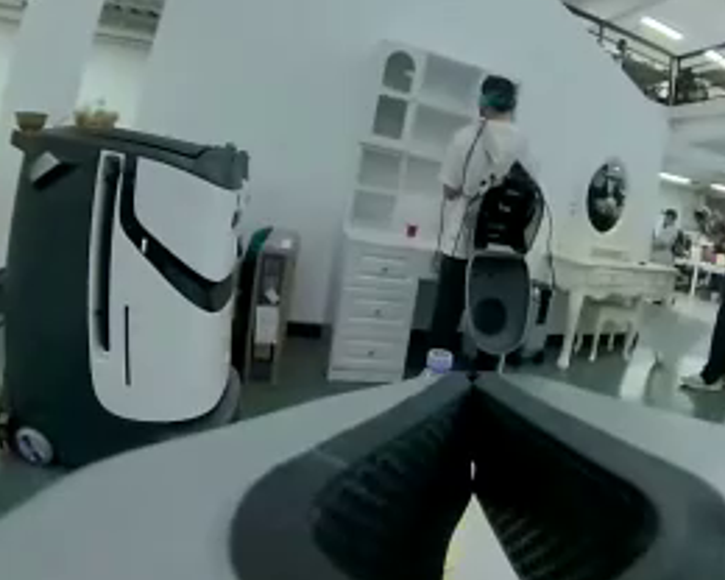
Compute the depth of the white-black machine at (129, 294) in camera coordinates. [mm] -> Estimated at 1173 millimetres.
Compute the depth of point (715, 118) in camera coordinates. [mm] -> Estimated at 3748 millimetres.
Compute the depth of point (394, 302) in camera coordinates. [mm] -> Estimated at 2164 millimetres.
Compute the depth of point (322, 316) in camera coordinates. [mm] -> Estimated at 2700 millimetres.
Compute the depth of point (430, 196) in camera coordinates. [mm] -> Estimated at 2511 millimetres.
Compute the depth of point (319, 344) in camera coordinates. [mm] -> Estimated at 2622 millimetres.
